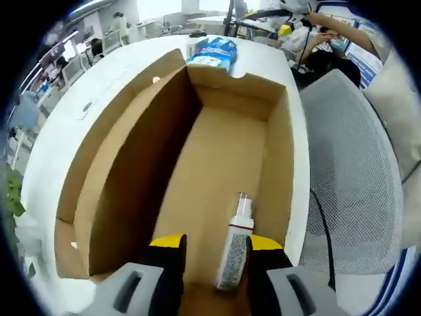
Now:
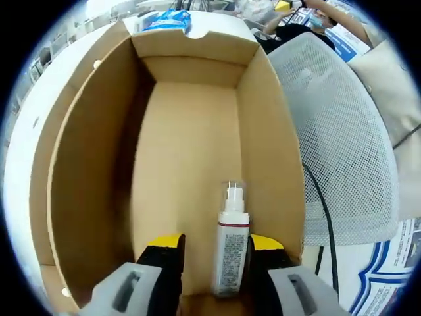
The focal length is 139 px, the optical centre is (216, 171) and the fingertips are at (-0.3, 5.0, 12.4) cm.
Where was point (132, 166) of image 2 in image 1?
[170, 174]
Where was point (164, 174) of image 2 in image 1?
[196, 183]
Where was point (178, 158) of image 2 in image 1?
[209, 173]
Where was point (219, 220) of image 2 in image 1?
[230, 223]
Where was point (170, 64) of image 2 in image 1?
[215, 94]
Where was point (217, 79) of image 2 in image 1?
[252, 111]
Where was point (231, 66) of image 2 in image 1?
[264, 102]
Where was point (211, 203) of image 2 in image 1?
[227, 209]
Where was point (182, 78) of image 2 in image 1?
[224, 107]
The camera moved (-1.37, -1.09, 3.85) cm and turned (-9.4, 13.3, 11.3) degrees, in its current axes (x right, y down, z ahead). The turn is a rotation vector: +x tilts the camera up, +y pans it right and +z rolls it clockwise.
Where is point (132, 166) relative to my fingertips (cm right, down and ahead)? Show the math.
In image 1: (170, 174)
Lens distortion: too large to triangulate
Depth by eye ≈ 13.0 cm
Right of the camera ≈ -9.1 cm
Down from the camera ≈ -0.5 cm
From the fingertips = (right, down, depth) − fingertips = (-9.1, -0.5, 13.0) − (-0.3, 5.0, 12.4) = (-8.8, -5.5, 0.6) cm
Between the fingers? no
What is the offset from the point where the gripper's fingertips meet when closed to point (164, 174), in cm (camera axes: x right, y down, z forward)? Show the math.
In image 1: (196, 183)
Lens distortion: too large to triangulate
Depth by eye ≈ 13.8 cm
Right of the camera ≈ -5.5 cm
Down from the camera ≈ 0.2 cm
From the fingertips = (right, down, depth) − fingertips = (-5.5, 0.2, 13.8) − (-0.3, 5.0, 12.4) = (-5.2, -4.8, 1.4) cm
Between the fingers? no
